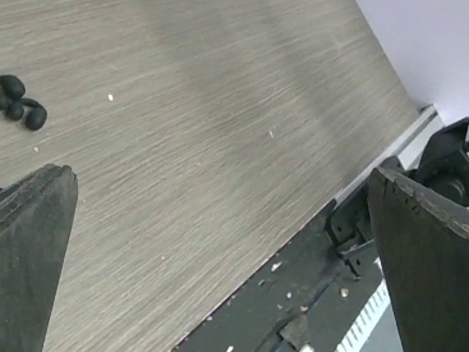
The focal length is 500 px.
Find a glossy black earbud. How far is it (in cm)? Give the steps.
Location: (4, 88)
Edge pixels: (1, 110), (7, 76)
Span in the image = sqrt((7 - 1)**2 + (110 - 76)**2) = 35 px
Real span ~ 2.4 cm
Distance from the camera = focal length * real span / span in the image = 500 * 2.4 / 35 = 34.3 cm
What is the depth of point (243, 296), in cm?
42.0
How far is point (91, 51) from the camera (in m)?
0.415
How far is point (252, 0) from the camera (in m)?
0.601
